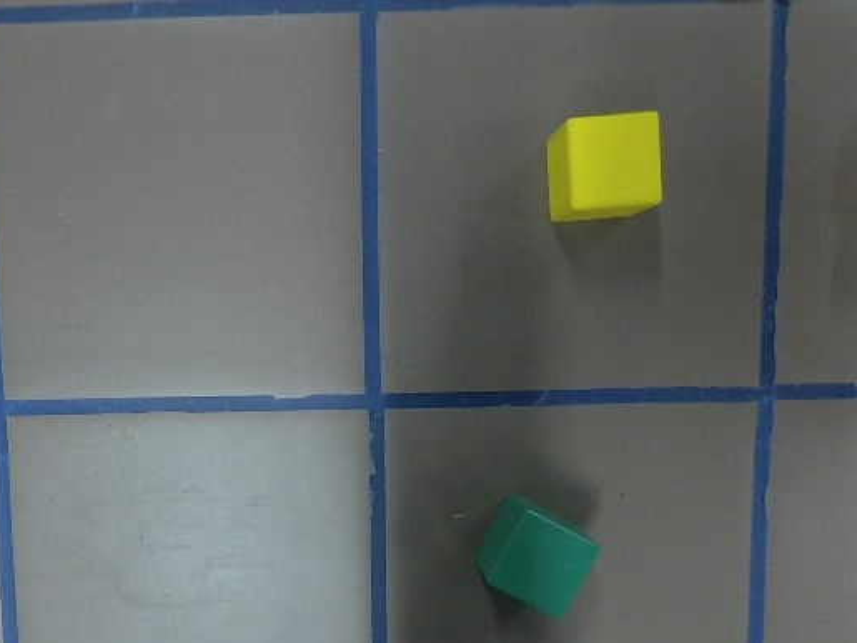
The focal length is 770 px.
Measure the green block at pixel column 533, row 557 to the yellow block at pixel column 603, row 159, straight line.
Around 8.7 in.
